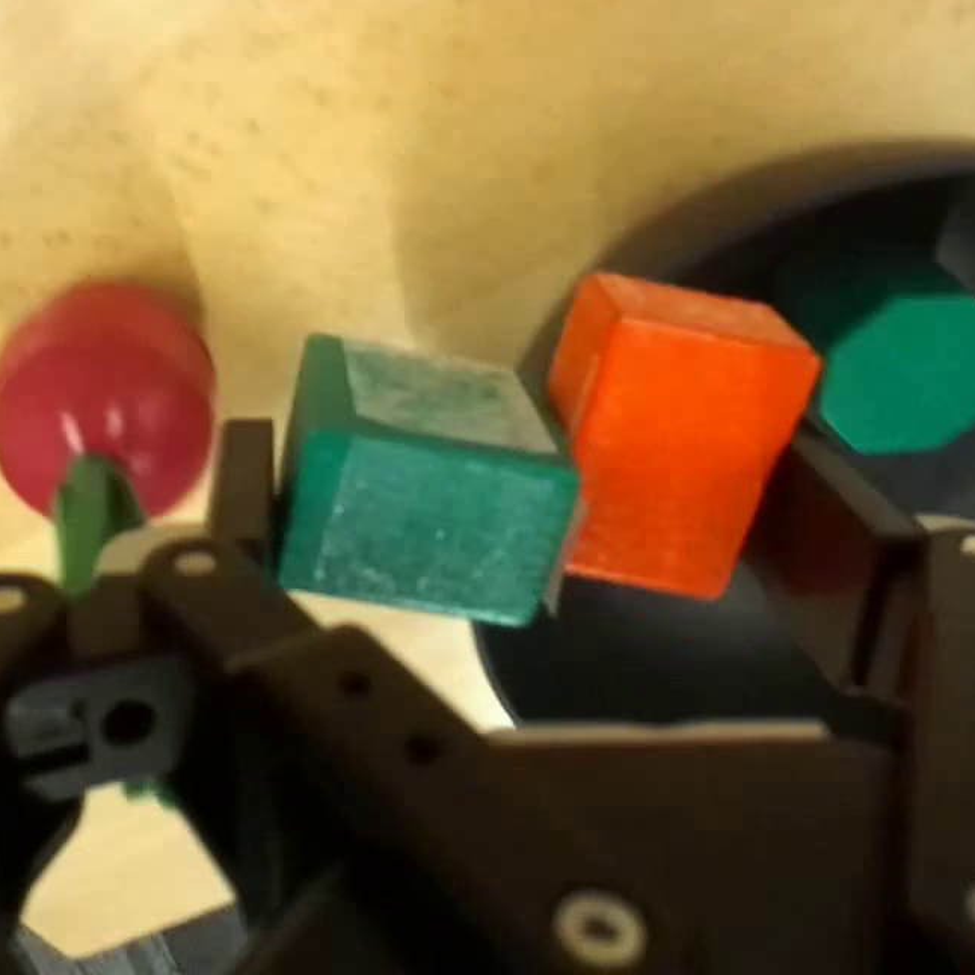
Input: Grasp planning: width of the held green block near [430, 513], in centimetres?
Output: A grasp on the held green block near [430, 513] requires a jaw opening of about 3.8 centimetres.
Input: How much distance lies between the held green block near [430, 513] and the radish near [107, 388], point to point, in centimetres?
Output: Straight-line distance, the held green block near [430, 513] to the radish: 10.3 centimetres.
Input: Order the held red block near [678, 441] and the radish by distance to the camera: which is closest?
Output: Out of the held red block near [678, 441] and the radish, closest to the camera is the held red block.
